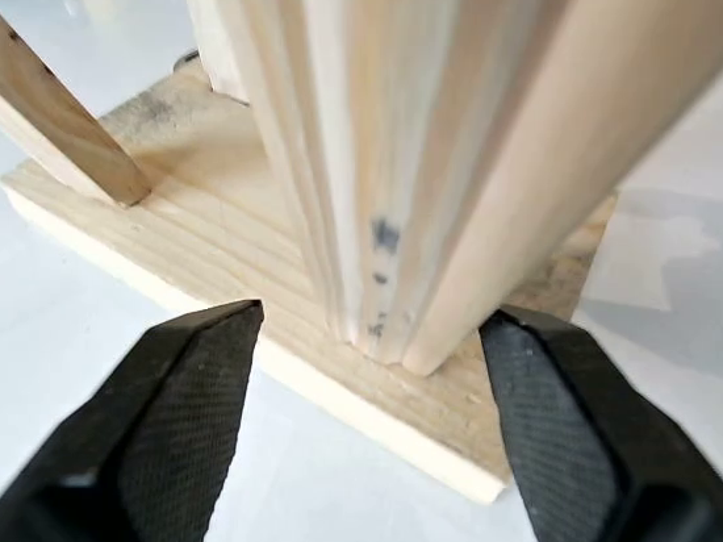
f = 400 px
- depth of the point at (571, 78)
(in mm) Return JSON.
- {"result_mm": 45}
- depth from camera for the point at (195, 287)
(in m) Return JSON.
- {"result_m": 0.146}
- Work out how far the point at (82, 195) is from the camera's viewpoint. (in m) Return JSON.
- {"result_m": 0.177}
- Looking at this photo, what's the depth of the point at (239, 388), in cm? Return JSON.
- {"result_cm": 8.8}
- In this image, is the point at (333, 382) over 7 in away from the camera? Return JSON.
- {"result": false}
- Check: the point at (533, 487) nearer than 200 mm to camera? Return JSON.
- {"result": true}
